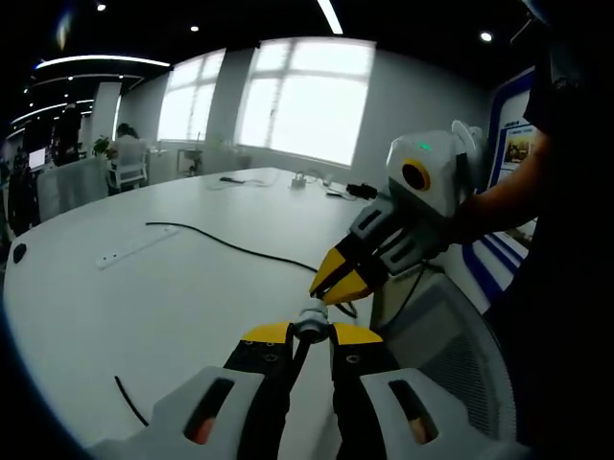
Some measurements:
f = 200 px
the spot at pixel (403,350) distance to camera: 28.0 centimetres.
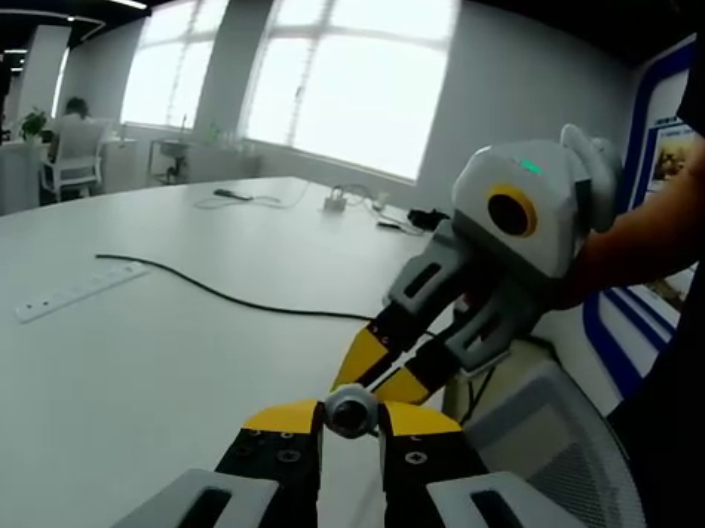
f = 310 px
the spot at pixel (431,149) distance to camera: 219.7 centimetres.
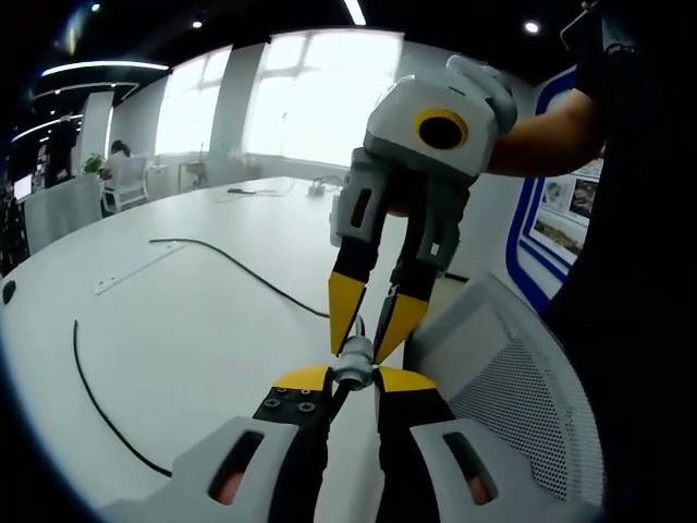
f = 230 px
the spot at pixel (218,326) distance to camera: 30.6 centimetres.
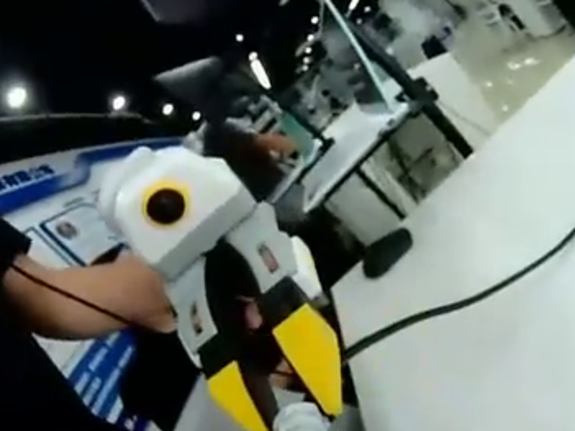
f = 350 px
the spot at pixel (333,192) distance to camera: 58.7 centimetres.
